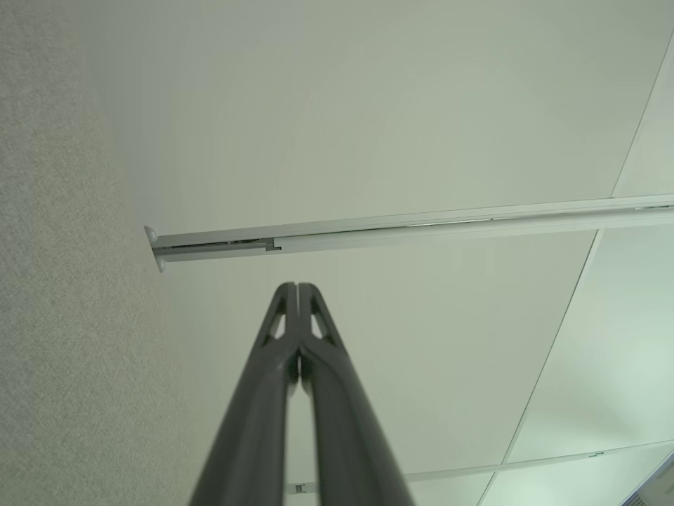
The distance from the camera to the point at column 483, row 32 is 638 mm.
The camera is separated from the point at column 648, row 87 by 734 mm.
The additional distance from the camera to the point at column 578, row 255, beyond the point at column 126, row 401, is 650 mm.
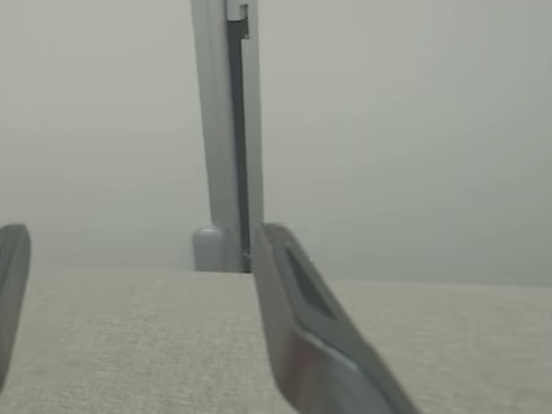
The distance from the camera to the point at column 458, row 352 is 311 mm.
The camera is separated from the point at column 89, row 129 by 660 mm.
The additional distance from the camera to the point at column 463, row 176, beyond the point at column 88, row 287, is 298 mm.
